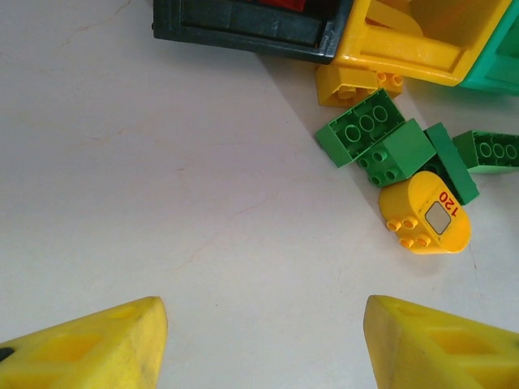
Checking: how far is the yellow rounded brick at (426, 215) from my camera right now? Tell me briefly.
Around 22 cm.
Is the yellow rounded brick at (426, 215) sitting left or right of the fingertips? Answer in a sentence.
The answer is right.
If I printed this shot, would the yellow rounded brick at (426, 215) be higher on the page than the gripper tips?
Yes.
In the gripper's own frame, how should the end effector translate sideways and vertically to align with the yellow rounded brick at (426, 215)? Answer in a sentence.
Move the gripper 11 cm to the right and 4 cm down.
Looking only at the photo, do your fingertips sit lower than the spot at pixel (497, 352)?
No.
